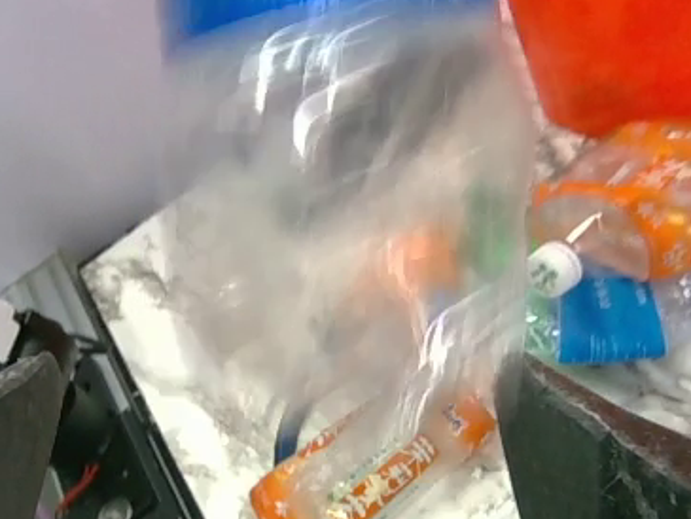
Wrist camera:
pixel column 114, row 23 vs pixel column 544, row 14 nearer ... pixel column 544, row 14
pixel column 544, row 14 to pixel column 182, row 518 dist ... 47.5cm
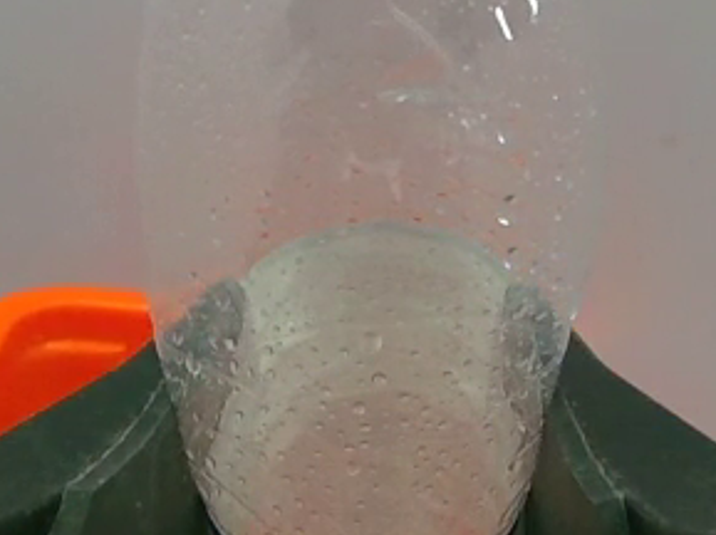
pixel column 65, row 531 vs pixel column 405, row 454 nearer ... pixel column 65, row 531
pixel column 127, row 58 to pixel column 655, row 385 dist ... 31.1cm
